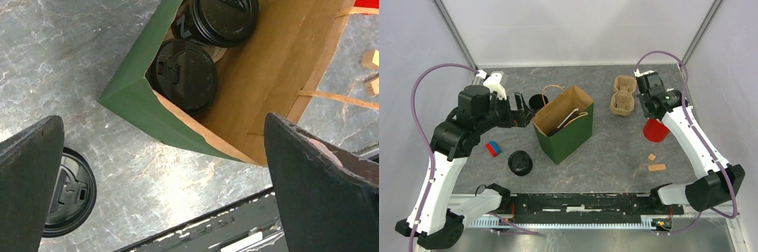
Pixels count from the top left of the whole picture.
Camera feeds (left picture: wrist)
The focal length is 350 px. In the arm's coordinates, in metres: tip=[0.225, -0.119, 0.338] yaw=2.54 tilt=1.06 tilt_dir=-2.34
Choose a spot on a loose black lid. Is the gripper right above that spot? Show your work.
Loose black lid: pixel (65, 192)
Going straight down, the gripper lands at: (93, 130)
Error right in the picture ~ -0.034 m
Error up in the picture ~ -0.068 m
Picture right, in the arm's axes = (cos(yaw), sin(yaw)) = (cos(2.54), sin(2.54)) = (-0.824, 0.566)
Picture up, in the arm's axes = (-sin(yaw), cos(yaw)) = (-0.566, -0.824)
Move = error right * picture right + error up * picture up = -0.034 * (-0.824, 0.566) + (-0.068) * (-0.566, -0.824) = (0.067, 0.037) m
Target = tip + move = (0.225, -0.119) + (0.067, 0.037) = (0.292, -0.082) m
Length of the move = sqrt(0.067**2 + 0.037**2) = 0.077 m
Lined up (within 0.02 m)? 0.077 >= 0.02, so no
